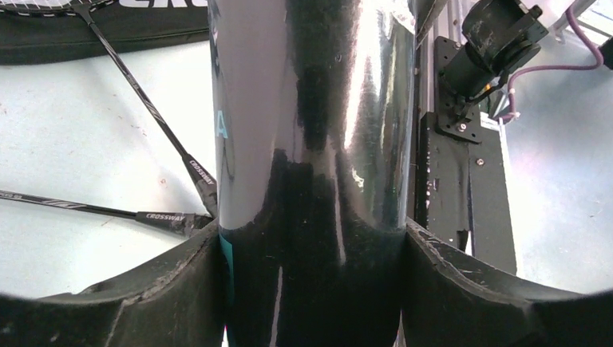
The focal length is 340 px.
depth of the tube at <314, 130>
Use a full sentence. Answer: The camera is separated from the tube at <314, 130> by 86mm.
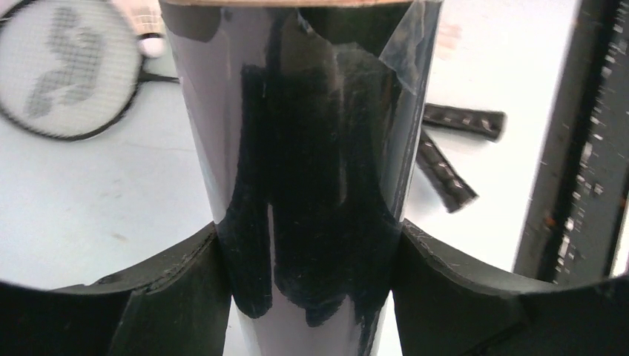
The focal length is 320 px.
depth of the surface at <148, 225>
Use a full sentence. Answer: The camera is separated from the surface at <148, 225> by 379mm.
